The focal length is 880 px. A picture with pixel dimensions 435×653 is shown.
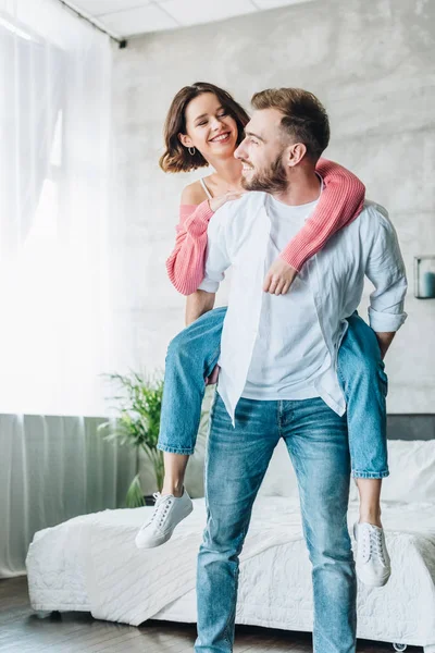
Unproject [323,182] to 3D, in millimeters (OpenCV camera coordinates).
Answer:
(283, -385, 2363)

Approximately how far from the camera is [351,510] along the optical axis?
13.8 ft

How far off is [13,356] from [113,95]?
2238 mm

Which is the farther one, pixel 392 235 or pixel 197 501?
pixel 197 501

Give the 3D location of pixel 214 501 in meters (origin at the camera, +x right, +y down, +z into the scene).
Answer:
(-0.01, 0.47, 2.39)

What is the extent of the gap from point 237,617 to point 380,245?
199 cm

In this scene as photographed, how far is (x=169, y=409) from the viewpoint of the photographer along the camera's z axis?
2.38 metres

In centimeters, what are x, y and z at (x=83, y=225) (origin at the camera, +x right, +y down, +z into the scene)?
(-91, -68, 598)

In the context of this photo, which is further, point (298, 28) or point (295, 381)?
point (298, 28)

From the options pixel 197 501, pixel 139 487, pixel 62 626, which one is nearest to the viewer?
pixel 62 626

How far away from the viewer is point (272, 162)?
2312 millimetres

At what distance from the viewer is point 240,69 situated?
6004mm

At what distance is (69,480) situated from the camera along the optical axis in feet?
18.2

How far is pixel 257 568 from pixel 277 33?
3729 mm

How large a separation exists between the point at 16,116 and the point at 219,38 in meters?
1.63

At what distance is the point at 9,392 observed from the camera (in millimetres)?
5203

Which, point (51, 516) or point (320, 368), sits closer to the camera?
point (320, 368)

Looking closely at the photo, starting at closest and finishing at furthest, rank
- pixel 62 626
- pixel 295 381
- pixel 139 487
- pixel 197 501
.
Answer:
pixel 295 381 → pixel 62 626 → pixel 197 501 → pixel 139 487

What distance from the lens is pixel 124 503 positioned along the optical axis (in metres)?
6.10

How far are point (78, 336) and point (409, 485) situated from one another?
240cm

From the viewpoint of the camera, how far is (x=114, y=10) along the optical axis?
19.7 ft

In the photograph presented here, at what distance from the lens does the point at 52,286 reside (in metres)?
5.64

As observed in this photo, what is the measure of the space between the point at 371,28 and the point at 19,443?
11.1 feet
